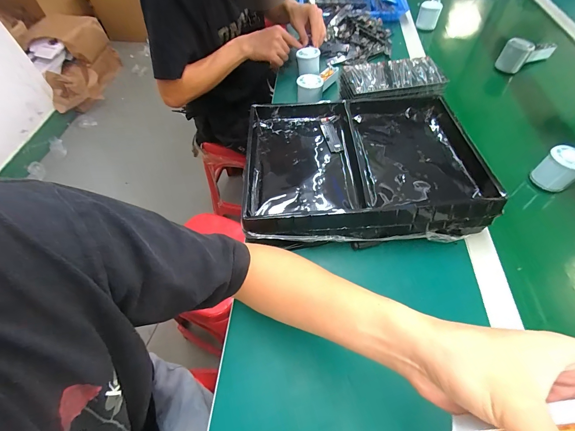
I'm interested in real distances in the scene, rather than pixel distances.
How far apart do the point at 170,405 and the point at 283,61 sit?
76.5 cm

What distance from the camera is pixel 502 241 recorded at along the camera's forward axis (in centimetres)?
58.5

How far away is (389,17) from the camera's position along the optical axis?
34.48 inches

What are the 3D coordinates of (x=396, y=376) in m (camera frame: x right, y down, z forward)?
(0.136, 0.201, 0.359)

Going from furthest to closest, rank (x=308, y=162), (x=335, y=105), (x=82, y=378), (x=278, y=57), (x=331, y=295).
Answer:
(x=278, y=57) > (x=335, y=105) > (x=308, y=162) > (x=331, y=295) > (x=82, y=378)

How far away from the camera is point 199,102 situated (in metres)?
0.951

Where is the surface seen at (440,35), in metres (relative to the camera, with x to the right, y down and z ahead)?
(0.698, -0.816, 1.302)

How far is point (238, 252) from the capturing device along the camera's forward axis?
1.078ft

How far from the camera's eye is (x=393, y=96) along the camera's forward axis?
572 mm

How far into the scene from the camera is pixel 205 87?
733 millimetres

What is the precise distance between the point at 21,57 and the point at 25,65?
0.041 metres

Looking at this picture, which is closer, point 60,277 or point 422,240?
point 60,277

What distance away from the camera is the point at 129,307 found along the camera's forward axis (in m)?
0.240

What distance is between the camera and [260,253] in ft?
1.123

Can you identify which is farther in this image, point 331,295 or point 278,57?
point 278,57

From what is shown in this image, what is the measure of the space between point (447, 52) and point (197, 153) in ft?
4.203

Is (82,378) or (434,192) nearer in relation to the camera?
(82,378)

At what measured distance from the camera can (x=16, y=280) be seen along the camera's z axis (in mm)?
164

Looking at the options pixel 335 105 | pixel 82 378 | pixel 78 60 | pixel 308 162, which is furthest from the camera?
pixel 78 60

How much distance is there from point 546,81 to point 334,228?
1.295 metres

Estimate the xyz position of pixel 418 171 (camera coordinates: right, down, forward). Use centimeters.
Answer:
(21.5, -7.2, 47.1)

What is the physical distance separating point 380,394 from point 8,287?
38.2 centimetres

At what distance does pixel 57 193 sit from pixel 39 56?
231.7 cm
